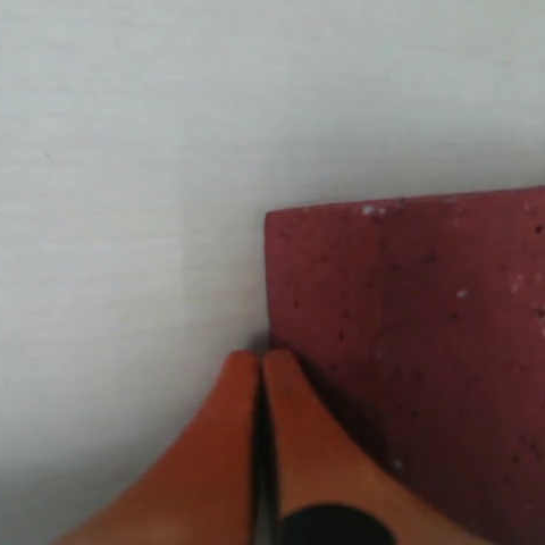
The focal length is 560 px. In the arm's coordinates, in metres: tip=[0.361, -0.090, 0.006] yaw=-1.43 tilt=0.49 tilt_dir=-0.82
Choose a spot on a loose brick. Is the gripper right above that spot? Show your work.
Loose brick: pixel (461, 363)
Where the gripper would land: (241, 379)
Gap right in the picture: about 0.017 m
Gap up in the picture: about 0.016 m
Picture right, in the arm's axes = (cos(yaw), sin(yaw)) = (cos(-1.43), sin(-1.43)) = (0.140, -0.990)
Picture up, in the arm's axes = (-sin(yaw), cos(yaw)) = (0.990, 0.140)
Move = gap right * picture right + gap up * picture up = 0.017 * (0.140, -0.990) + 0.016 * (0.990, 0.140) = (0.018, -0.015) m
Goal = tip + move = (0.361, -0.090) + (0.018, -0.015) = (0.379, -0.105) m
Length of the move = sqrt(0.018^2 + (-0.015)^2) = 0.023 m
Lined up (within 0.02 m)? 0.023 >= 0.02, so no
